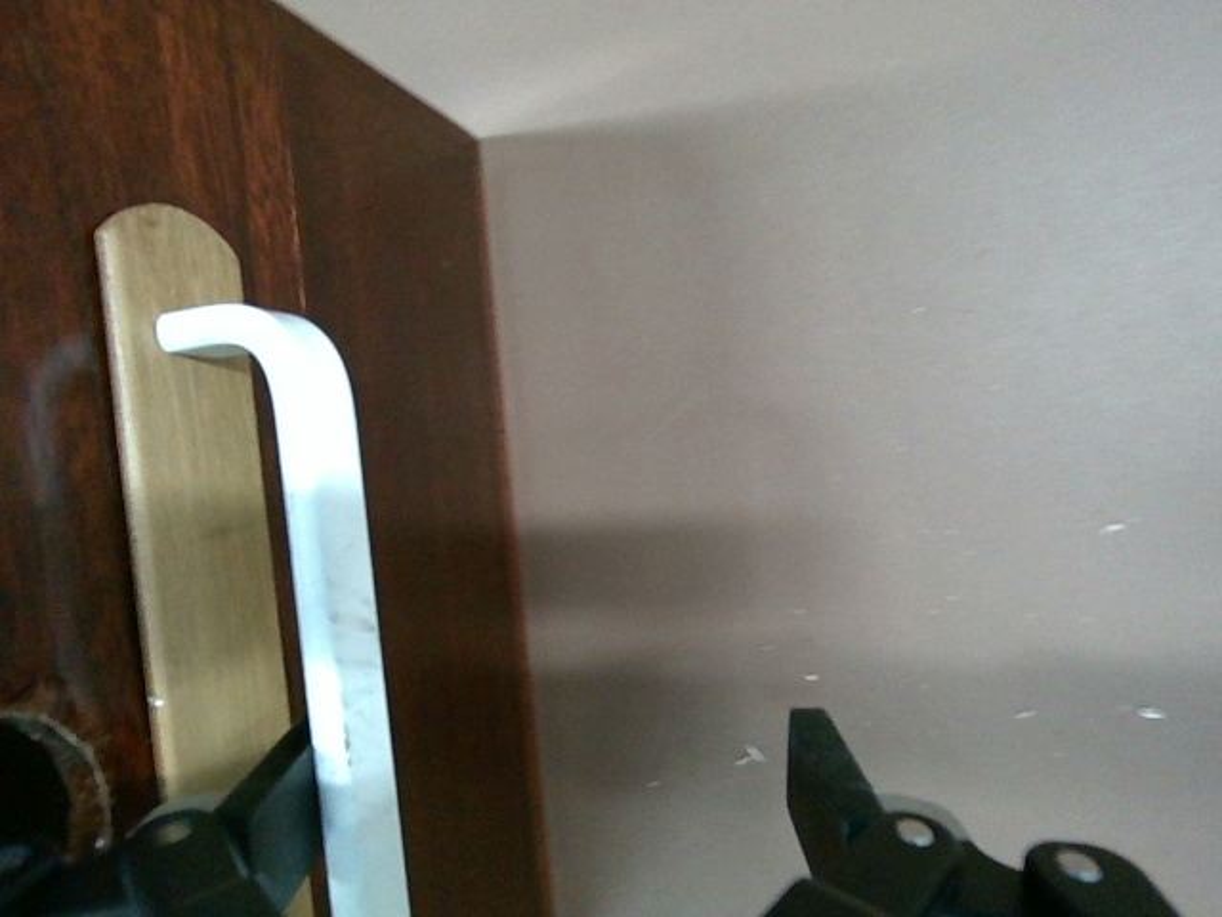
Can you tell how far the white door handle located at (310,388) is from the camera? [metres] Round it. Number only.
0.13

